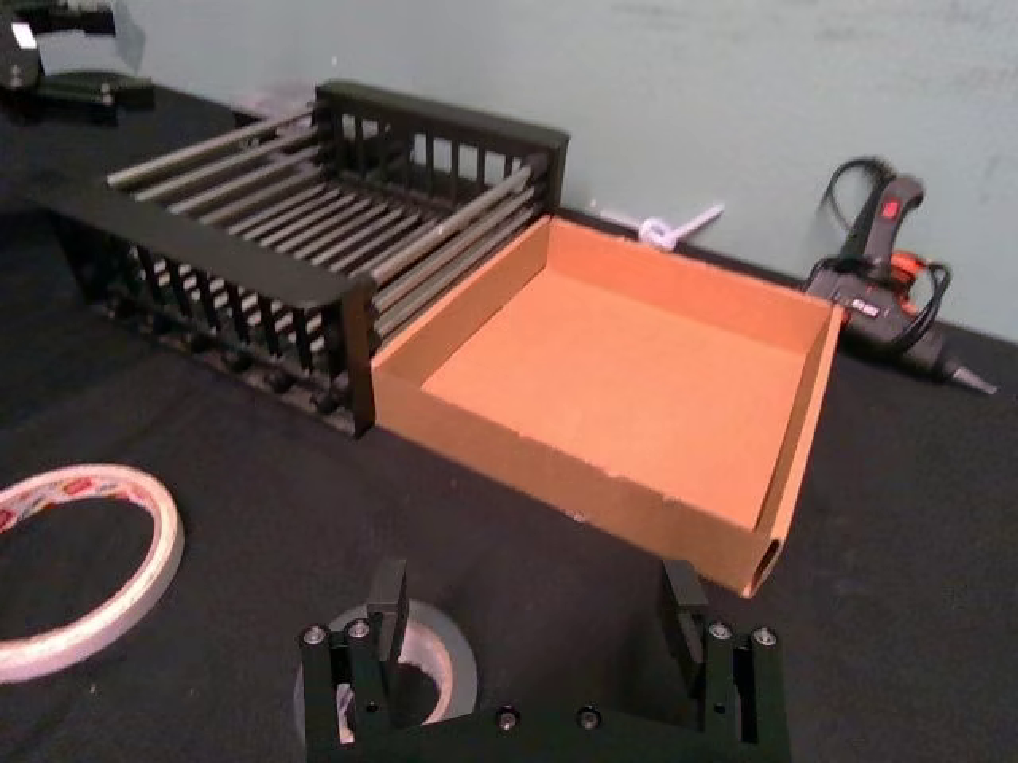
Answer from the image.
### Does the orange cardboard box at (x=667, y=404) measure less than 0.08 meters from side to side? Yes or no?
No

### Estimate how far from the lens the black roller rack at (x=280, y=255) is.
The distance between the lens and the black roller rack at (x=280, y=255) is 0.284 meters.

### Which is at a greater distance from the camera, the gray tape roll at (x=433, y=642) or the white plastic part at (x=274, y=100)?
For the gray tape roll at (x=433, y=642) versus the white plastic part at (x=274, y=100), the deeper object is the white plastic part.

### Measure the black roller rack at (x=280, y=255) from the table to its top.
The black roller rack at (x=280, y=255) rises 0.089 meters from the table.

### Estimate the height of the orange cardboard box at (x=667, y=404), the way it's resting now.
The orange cardboard box at (x=667, y=404) rises 0.038 meters from the table.

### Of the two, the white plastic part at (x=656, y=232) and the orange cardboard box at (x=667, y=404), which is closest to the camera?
The nearer to the camera, of the white plastic part at (x=656, y=232) and the orange cardboard box at (x=667, y=404), is the orange cardboard box.

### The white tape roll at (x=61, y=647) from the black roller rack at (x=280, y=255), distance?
The white tape roll at (x=61, y=647) and the black roller rack at (x=280, y=255) are 0.175 meters apart.

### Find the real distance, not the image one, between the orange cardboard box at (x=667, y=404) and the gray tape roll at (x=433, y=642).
In the real scene, the orange cardboard box at (x=667, y=404) and the gray tape roll at (x=433, y=642) are separated by 0.193 meters, point to point.

